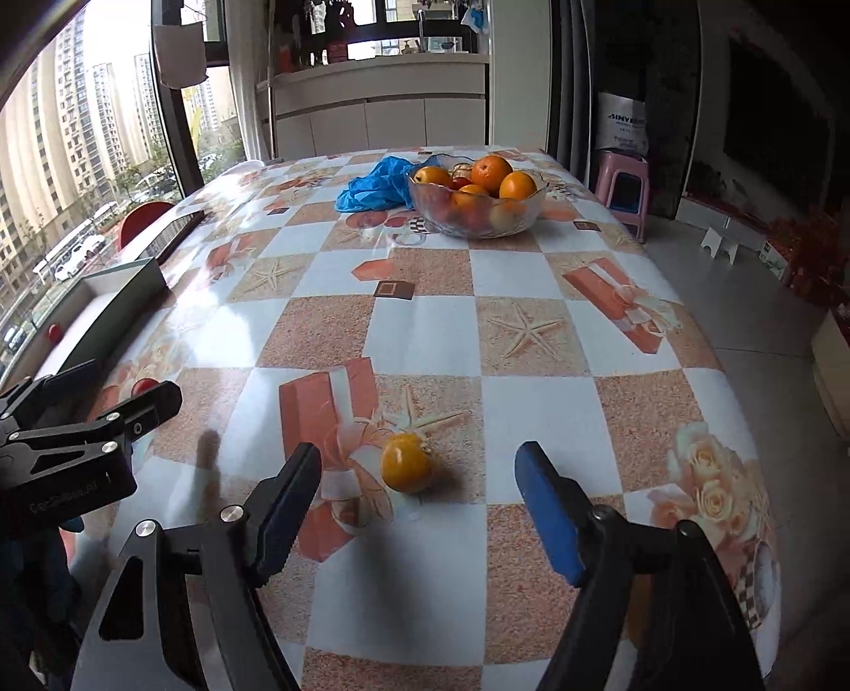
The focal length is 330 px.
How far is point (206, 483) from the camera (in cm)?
12.7
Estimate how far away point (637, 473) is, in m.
0.119
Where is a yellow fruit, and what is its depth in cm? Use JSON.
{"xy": [405, 464], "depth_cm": 11.4}
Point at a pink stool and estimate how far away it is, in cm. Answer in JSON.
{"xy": [624, 176], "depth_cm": 118.9}
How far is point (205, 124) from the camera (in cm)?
107.7
